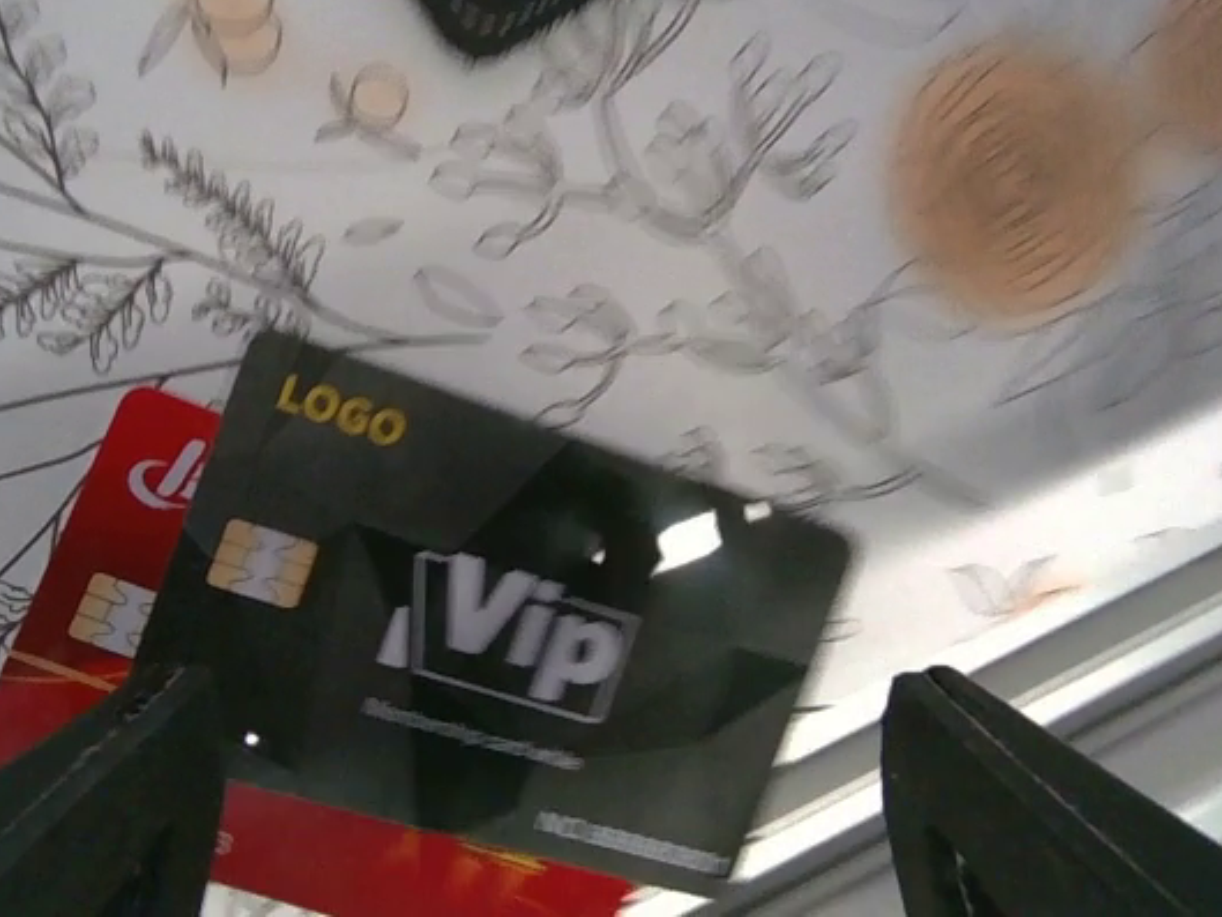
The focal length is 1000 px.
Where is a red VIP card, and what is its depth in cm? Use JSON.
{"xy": [393, 871], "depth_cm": 12.7}
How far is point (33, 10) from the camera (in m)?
0.112
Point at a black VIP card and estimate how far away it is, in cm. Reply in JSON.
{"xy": [502, 622], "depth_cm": 12.7}
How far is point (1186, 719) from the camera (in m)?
0.152
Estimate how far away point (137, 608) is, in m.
0.118
